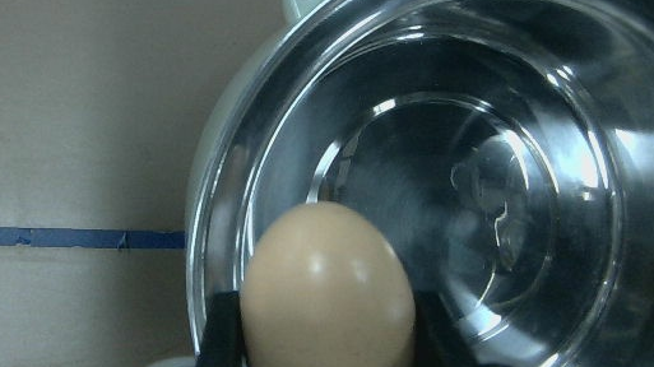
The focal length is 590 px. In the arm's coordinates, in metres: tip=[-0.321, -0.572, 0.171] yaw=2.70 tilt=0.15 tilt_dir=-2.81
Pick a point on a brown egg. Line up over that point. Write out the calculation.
Brown egg: pixel (328, 301)
Where the gripper would land: (324, 329)
Error right in the image ≈ -0.003 m
Error up in the image ≈ 0.015 m
Image right, in the arm's axes = (cos(yaw), sin(yaw)) = (cos(2.70), sin(2.70)) = (-0.904, 0.427)
Image up, in the arm's axes = (-sin(yaw), cos(yaw)) = (-0.427, -0.904)
Move = error right × image right + error up × image up = -0.003 × (-0.904, 0.427) + 0.015 × (-0.427, -0.904) = (-0.004, -0.015) m
Goal = tip + move = (-0.321, -0.572) + (-0.004, -0.015) = (-0.325, -0.587) m
Length of the move = √((-0.004)² + (-0.015)²) = 0.016 m
Lined up already (within 0.02 m)? 0.016 < 0.02, so yes
